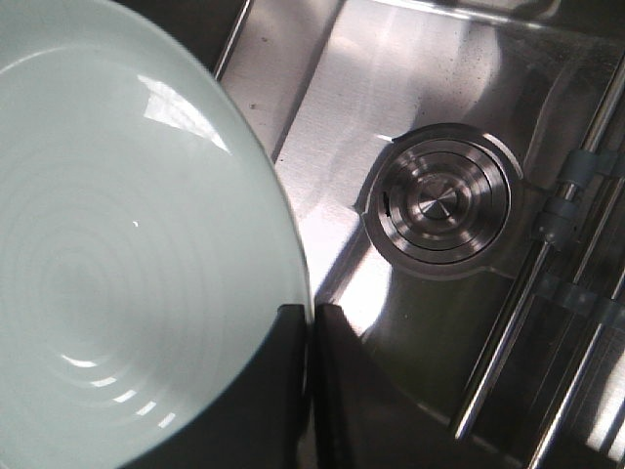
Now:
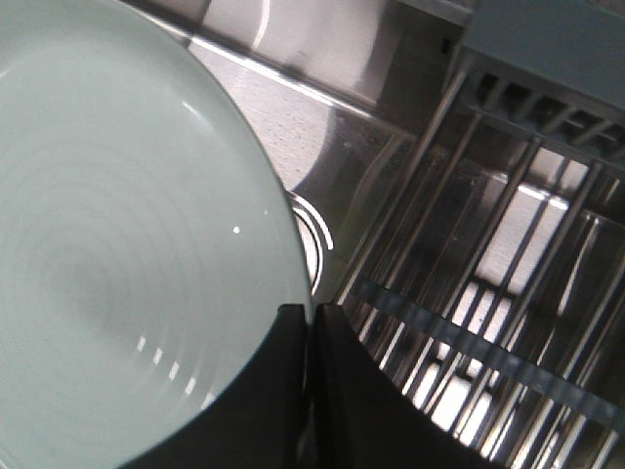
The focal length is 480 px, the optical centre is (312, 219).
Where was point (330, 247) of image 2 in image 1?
[521, 177]
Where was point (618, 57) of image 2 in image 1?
out of view
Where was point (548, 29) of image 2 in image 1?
out of view
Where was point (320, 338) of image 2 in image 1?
on the gripper
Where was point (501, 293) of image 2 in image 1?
out of view
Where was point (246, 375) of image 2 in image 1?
on the gripper
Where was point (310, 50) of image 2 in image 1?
out of view
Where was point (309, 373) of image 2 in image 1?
on the gripper
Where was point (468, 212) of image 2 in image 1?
out of view
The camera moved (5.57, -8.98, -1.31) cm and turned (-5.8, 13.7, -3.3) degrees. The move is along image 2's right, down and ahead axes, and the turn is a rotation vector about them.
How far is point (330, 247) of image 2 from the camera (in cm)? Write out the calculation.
Match in image 1: (521, 177)
Lens distortion: small
Corrected for the turn = (521, 177) rotated by (5.8, -13.7, 3.3) degrees = (400, 140)
Disparity in y = 140 - 247 = -107 px
Pixels from centre = 140 - 219 = -79 px
Depth = (focal length * move down - pixels from centre * move ahead) / disparity = (480 * (-8.98) - (-79) * (-1.31)) / (-107) = (-4310.4 - 103.49) / (-107) = -4413.89 / (-107) = 41.3 cm
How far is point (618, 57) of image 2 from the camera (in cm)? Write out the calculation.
Match in image 1: out of view, so can't triangulate
Depth by eye ≈ 21.1 cm
